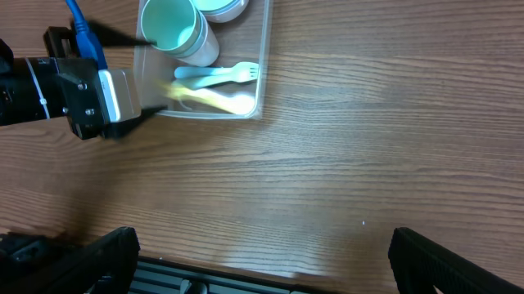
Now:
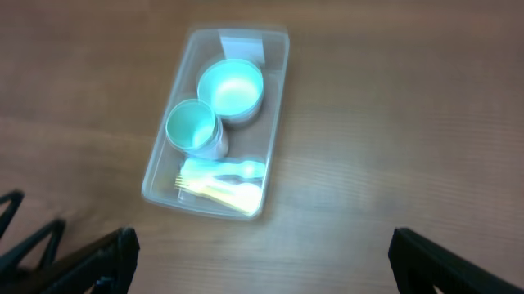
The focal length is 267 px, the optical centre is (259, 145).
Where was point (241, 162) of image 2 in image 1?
[234, 65]
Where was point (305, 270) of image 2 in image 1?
[310, 168]
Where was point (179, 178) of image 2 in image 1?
[170, 88]
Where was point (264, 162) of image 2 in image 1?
[258, 63]
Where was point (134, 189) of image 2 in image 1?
hidden
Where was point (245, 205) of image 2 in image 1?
[243, 110]
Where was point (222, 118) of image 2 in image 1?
[205, 15]
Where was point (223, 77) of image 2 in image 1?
out of view
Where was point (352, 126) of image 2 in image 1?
[358, 8]
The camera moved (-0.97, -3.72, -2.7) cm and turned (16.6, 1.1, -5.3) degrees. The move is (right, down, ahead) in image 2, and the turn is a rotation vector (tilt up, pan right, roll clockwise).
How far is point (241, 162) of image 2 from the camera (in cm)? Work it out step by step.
Same point in image 1: (234, 65)
Lens distortion: small
Without the rotation = (234, 65) rotated by (-16.6, -1.1, 5.3) degrees = (234, 142)
Shift in y = 142 - 162 = -20 px
Pixels from centre = 142 - 145 = -3 px
Depth = (focal length · move down - pixels from centre · move ahead) / shift = (267 · (-3.72) - (-3) · (-2.7)) / (-20) = (-993.24 - 8.1) / (-20) = -1001.34 / (-20) = 50.1 cm
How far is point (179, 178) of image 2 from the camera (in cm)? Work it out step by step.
Same point in image 1: (170, 88)
Lens distortion: small
Without the rotation = (170, 88) rotated by (-16.6, -1.1, 5.3) degrees = (168, 158)
Shift in y = 158 - 178 = -20 px
Pixels from centre = 158 - 145 = 13 px
Depth = (focal length · move down - pixels from centre · move ahead) / shift = (267 · (-3.72) - 13 · (-2.7)) / (-20) = (-993.24 - (-35.1)) / (-20) = -958.14 / (-20) = 47.9 cm
